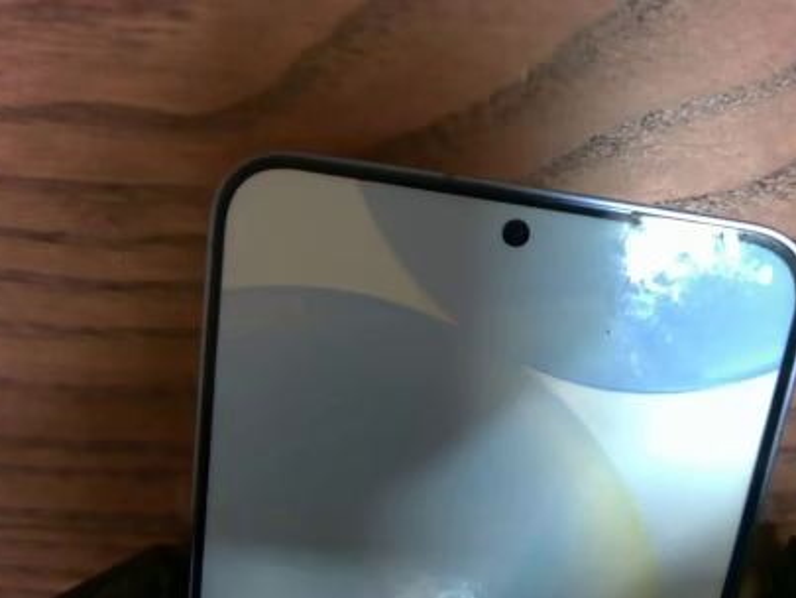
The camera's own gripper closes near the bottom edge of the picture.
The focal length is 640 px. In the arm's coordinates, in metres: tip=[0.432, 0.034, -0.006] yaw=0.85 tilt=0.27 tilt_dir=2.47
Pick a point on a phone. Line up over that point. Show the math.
Phone: at (500, 357)
Spot straight below the gripper: (484, 581)
Error right in the picture ≈ 0.002 m
Error up in the picture ≈ 0.035 m
Picture right, in the arm's axes = (cos(yaw), sin(yaw)) = (cos(0.85), sin(0.85)) = (0.660, 0.751)
Picture up, in the arm's axes = (-sin(yaw), cos(yaw)) = (-0.751, 0.660)
Move = error right × picture right + error up × picture up = 0.002 × (0.660, 0.751) + 0.035 × (-0.751, 0.660) = (-0.025, 0.025) m
Target = tip + move = (0.432, 0.034) + (-0.025, 0.025) = (0.407, 0.059) m
Length of the move = √((-0.025)² + 0.025²) = 0.035 m
Already lined up (within 0.02 m)? 0.035 ≥ 0.02, so no
